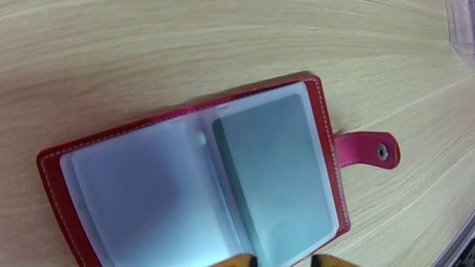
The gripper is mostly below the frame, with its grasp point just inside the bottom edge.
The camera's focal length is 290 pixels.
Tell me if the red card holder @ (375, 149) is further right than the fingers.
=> Yes.
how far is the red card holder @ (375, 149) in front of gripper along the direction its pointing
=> The gripper's remaining advance to be level with the red card holder @ (375, 149) is 80 millimeters.
